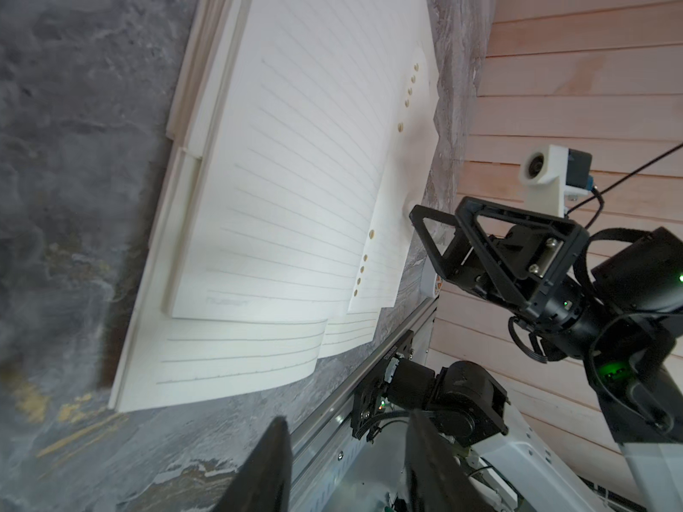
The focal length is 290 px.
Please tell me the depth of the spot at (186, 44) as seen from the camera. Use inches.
4.2
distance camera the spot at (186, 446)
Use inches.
5.6
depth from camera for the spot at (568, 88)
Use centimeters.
51.0
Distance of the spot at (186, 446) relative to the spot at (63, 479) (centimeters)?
4.9
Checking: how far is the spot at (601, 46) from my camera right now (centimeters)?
48.0
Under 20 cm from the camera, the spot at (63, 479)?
Yes
